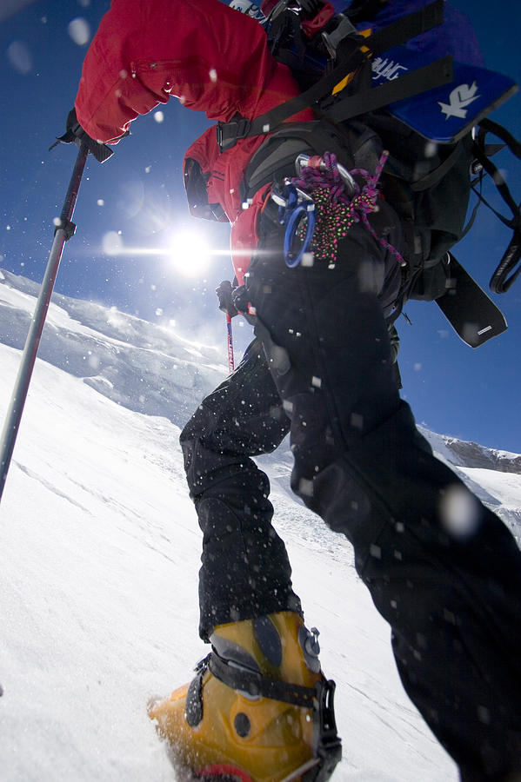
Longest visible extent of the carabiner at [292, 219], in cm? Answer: 12 cm
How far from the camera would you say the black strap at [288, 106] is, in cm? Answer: 76 cm
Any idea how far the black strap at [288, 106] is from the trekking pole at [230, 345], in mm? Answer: 595 mm
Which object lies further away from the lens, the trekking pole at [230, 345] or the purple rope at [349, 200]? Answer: The trekking pole
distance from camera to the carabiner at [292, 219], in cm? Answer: 68 cm
